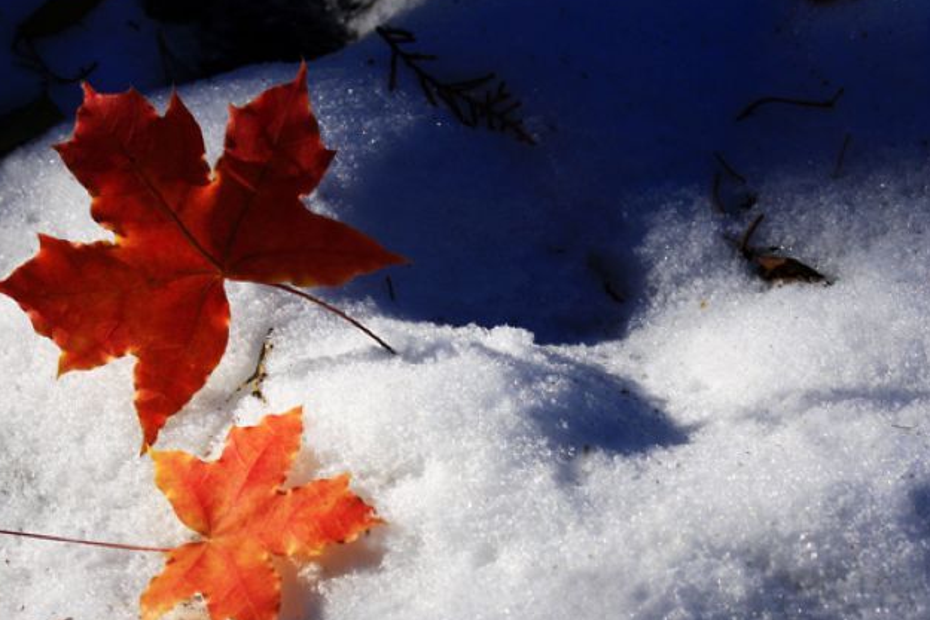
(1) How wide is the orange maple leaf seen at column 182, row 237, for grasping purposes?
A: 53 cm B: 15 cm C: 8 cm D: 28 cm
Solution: C
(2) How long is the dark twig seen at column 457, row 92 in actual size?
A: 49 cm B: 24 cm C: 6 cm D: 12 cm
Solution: C
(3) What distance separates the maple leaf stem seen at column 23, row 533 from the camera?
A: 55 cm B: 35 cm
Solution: B
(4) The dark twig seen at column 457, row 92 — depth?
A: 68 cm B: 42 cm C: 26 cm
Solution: B
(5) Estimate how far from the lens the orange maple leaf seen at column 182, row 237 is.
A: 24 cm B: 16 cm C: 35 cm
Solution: C
